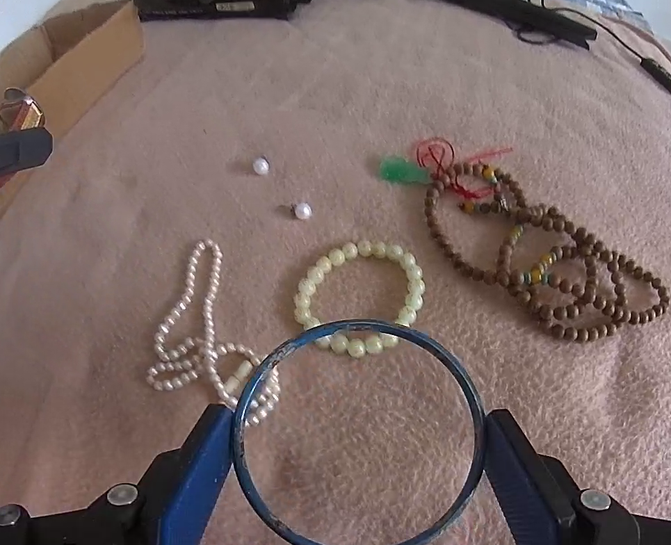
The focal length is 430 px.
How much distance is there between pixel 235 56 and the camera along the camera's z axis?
13.53 inches

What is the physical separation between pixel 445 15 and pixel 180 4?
30.1 cm

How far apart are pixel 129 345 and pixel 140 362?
0.49 inches

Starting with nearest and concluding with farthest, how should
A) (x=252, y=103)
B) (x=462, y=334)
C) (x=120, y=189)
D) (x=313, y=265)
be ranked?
(x=462, y=334) → (x=313, y=265) → (x=120, y=189) → (x=252, y=103)

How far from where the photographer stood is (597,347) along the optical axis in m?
0.176

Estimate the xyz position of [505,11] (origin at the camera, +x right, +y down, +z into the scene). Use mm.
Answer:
(183, -293, 383)

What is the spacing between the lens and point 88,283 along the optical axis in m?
0.211

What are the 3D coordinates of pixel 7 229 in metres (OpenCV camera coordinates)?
(-0.238, -0.035, 0.243)

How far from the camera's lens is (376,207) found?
9.01 inches

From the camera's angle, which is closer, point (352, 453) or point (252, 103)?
point (352, 453)

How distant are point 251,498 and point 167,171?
0.706 feet

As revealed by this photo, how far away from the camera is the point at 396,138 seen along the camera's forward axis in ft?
0.858

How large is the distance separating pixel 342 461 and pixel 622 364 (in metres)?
0.141

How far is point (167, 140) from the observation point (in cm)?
27.6

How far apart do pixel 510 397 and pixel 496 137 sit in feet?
0.574

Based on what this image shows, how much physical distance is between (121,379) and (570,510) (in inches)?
7.37

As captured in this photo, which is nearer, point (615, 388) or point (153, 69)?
point (615, 388)

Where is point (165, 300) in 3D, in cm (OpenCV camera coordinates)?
(-8.6, 1.3, 20.3)

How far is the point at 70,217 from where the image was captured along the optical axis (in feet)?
0.793

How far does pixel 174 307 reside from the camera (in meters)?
0.198

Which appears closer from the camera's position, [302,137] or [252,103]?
[302,137]

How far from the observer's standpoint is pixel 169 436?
0.164 m

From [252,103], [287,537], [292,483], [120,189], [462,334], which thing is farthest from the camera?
[252,103]
